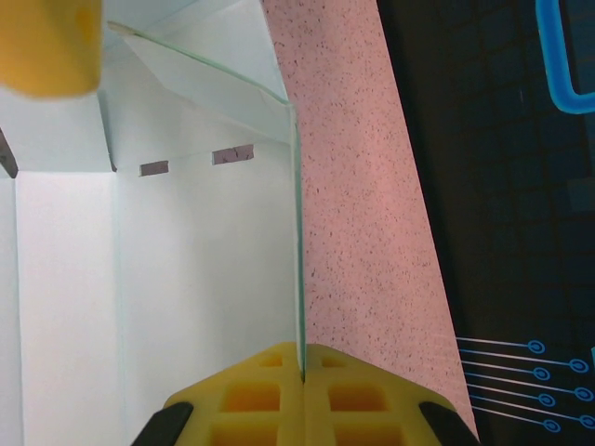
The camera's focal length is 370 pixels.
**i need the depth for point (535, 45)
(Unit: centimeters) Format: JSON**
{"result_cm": 36.0}

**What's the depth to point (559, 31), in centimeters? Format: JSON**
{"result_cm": 34.5}

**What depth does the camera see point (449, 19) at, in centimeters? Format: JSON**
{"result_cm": 40.1}

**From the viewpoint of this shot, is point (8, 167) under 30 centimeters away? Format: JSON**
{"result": true}

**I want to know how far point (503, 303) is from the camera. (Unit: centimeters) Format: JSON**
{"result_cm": 45.4}

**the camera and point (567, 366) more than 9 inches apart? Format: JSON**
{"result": true}

